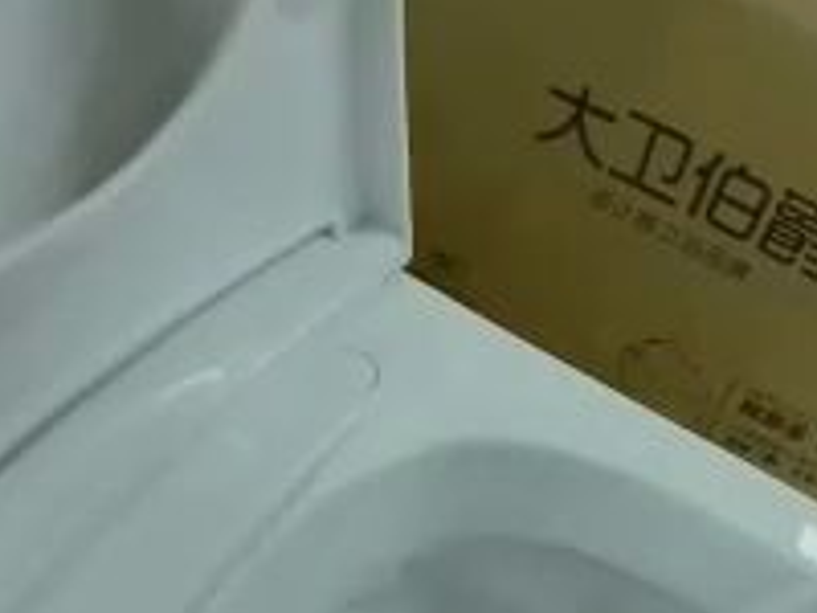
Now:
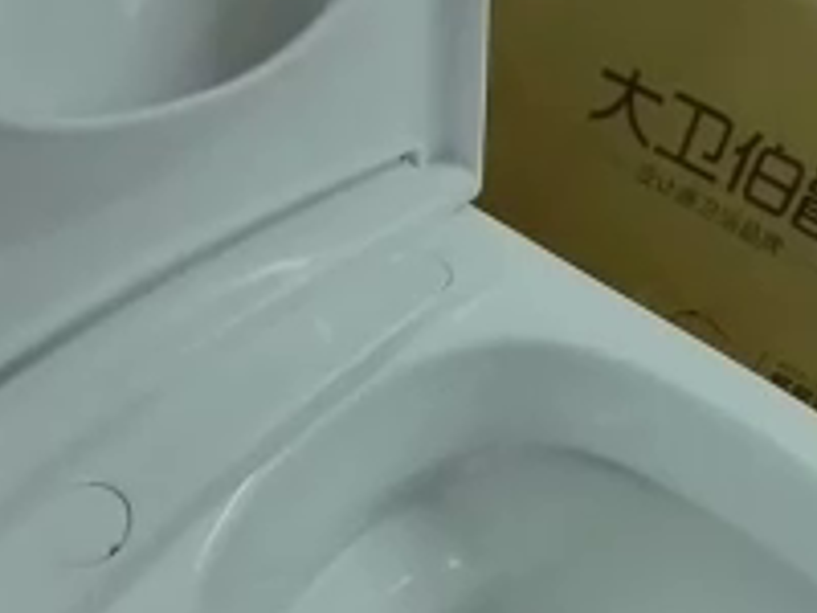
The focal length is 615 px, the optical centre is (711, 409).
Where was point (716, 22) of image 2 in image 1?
[671, 34]
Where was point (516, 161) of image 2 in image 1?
[453, 197]
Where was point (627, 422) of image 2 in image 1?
[591, 514]
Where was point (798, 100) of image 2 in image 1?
[762, 116]
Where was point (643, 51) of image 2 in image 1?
[592, 67]
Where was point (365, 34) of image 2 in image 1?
[258, 100]
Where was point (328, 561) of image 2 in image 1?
out of view
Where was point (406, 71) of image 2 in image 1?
[314, 133]
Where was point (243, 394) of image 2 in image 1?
[153, 552]
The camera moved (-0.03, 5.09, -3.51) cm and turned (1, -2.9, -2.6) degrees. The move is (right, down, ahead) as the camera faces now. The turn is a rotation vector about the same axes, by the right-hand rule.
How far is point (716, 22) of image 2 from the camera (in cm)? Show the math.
Same point in image 1: (671, 34)
Lens distortion: too large to triangulate
Estimated depth: about 56.6 cm
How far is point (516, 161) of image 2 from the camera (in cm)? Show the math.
Same point in image 1: (453, 197)
Lens distortion: too large to triangulate
Estimated depth: about 73.8 cm
